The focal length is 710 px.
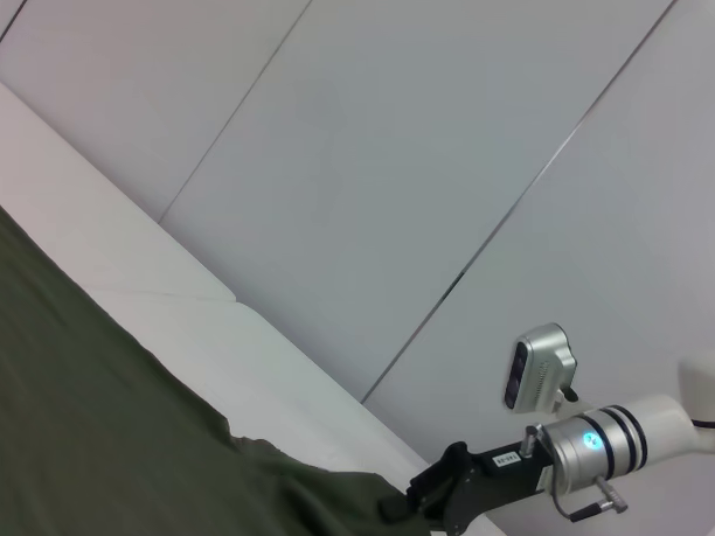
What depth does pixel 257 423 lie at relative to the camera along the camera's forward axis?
60.7 centimetres

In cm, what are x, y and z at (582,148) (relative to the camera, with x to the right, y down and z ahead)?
(25.7, -13.6, 82.5)

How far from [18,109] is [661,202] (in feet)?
2.73

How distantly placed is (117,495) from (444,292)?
529 millimetres

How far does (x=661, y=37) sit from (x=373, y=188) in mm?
365

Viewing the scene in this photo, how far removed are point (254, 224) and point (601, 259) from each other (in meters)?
0.43

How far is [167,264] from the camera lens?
0.83 metres

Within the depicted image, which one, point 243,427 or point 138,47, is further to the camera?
point 138,47

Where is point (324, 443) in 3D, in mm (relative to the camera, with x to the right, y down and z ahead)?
(-31, 164, 666)

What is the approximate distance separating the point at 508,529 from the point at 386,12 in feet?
2.09

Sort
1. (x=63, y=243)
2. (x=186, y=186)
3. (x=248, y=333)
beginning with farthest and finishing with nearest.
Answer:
(x=186, y=186)
(x=248, y=333)
(x=63, y=243)

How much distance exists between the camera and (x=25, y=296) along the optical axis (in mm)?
526

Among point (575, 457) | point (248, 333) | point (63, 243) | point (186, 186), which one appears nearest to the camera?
point (575, 457)

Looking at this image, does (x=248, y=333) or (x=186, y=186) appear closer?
(x=248, y=333)

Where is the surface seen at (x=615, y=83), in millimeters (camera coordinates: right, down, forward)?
(292, -209, 820)

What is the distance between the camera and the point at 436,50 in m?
0.88

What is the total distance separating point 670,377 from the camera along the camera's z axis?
0.78 m

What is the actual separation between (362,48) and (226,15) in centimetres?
19.8

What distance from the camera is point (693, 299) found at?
784 millimetres

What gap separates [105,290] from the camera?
2.114 feet

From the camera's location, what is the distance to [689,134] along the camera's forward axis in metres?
0.80

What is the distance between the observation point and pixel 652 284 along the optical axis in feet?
2.61
